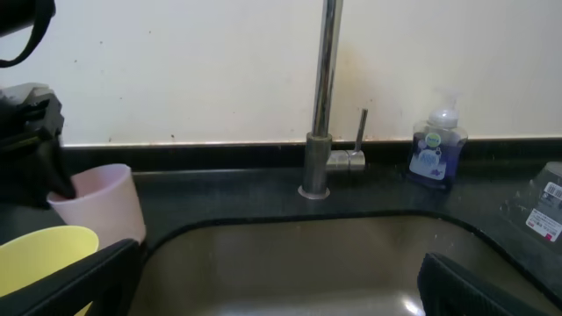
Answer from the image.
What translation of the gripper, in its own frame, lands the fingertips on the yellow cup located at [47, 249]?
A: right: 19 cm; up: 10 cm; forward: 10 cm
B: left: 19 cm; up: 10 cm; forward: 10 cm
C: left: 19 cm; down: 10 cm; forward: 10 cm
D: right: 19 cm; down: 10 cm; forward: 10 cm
C: left: 19 cm; down: 10 cm; forward: 10 cm
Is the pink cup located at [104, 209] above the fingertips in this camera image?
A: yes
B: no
A: yes
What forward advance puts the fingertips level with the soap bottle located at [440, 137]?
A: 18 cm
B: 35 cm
B: 35 cm
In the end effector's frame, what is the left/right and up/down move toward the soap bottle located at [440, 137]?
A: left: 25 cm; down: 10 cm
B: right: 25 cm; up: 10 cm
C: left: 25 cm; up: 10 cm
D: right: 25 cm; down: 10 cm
D: right: 25 cm; down: 10 cm
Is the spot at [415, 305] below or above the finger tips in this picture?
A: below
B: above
A: below
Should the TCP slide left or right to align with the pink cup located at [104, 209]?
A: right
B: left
B: left
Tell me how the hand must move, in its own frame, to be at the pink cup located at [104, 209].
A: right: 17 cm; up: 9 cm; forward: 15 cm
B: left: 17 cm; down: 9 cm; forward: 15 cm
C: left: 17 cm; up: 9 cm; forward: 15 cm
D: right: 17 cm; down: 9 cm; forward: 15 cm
B: left: 17 cm; down: 9 cm; forward: 15 cm
